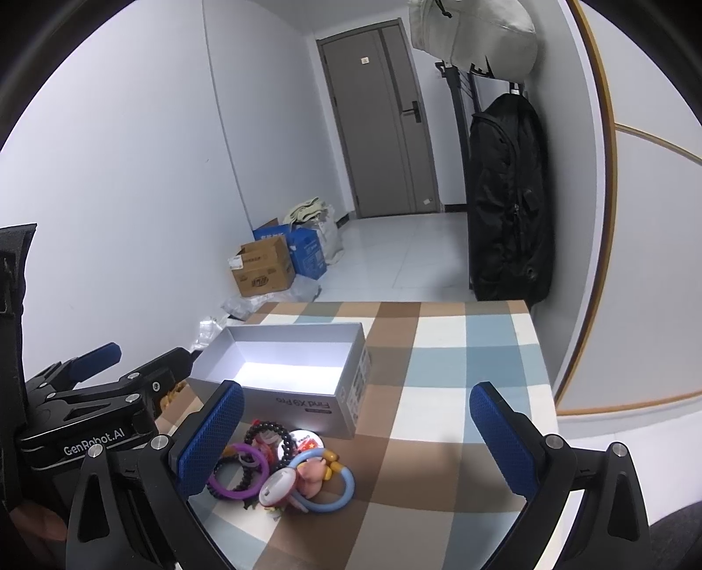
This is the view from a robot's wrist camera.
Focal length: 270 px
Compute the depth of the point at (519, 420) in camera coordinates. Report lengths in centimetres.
Roughly 7.2 centimetres from the viewpoint.
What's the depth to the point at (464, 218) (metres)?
2.095 metres from the camera.
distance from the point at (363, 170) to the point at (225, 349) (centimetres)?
244.2 centimetres or so.
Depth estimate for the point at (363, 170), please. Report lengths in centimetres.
That's 234.9 centimetres.
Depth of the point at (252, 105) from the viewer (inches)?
The point at (252, 105) sits about 48.7 inches away.
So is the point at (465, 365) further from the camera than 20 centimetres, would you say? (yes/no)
yes
